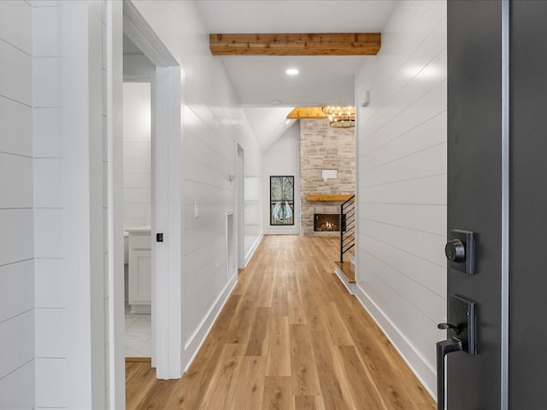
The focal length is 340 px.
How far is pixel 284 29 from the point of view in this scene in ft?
10.5

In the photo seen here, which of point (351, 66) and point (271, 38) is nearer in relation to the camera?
point (271, 38)

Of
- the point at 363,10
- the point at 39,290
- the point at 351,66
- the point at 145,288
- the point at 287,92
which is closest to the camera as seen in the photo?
the point at 39,290

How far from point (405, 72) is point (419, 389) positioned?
2155 millimetres

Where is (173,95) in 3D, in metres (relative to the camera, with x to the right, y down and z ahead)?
(-0.66, -0.72, 2.29)

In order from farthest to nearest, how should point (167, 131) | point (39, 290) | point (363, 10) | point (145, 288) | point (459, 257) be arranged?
1. point (145, 288)
2. point (363, 10)
3. point (167, 131)
4. point (39, 290)
5. point (459, 257)

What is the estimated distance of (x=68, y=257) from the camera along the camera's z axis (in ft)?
3.80

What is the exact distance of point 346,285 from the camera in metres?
4.61

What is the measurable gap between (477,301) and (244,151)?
6125 millimetres

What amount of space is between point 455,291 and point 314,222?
10.8m

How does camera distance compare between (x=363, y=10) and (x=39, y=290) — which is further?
(x=363, y=10)

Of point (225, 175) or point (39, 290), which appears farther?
point (225, 175)

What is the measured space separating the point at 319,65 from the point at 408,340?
3.00 metres

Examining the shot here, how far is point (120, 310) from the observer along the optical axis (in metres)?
1.41

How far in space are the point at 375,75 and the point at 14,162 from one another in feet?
10.4

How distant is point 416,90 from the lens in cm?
228

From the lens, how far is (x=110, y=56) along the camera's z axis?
1305 mm

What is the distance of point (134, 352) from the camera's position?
2.67 m

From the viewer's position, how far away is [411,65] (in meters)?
2.38

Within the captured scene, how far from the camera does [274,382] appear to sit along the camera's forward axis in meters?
2.19

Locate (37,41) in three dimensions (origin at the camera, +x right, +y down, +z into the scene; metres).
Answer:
(-0.76, -0.53, 1.13)

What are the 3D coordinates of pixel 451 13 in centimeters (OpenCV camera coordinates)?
(35, -37, 67)

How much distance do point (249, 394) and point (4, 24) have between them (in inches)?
81.6
